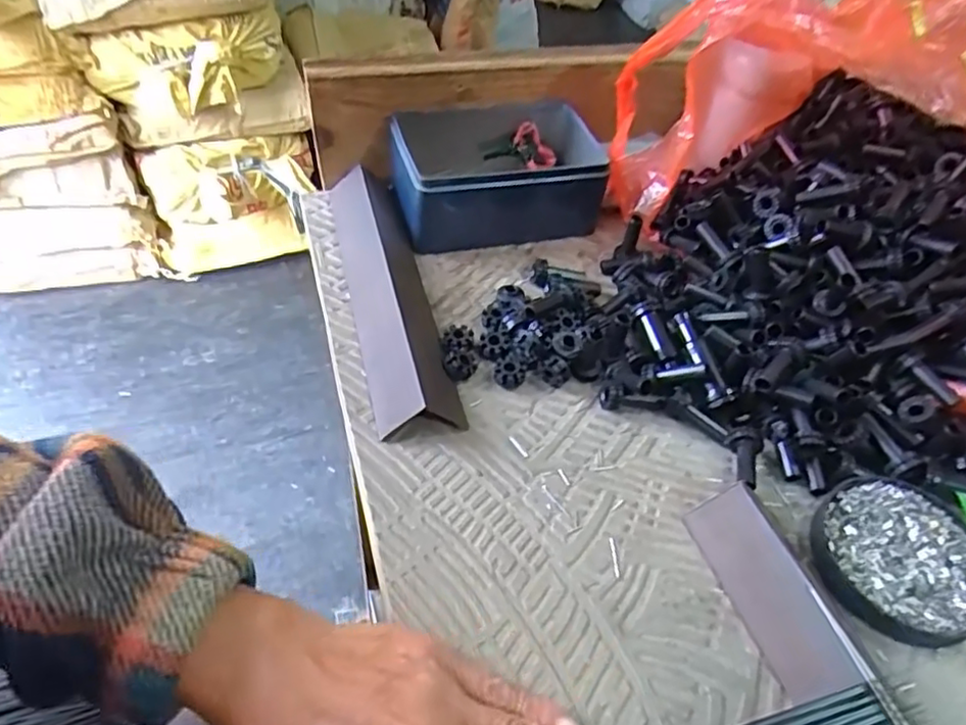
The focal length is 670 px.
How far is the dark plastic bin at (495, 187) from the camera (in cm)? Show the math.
Opposite edges: (392, 184), (608, 166)
Physical size ≈ 16.3 cm
Size in pixels = sqrt((608 - 392)^2 + (184 - 166)^2) = 217 px
Depth = focal length * physical size / size in pixels = 670 * 16.3 / 217 = 50.3 cm
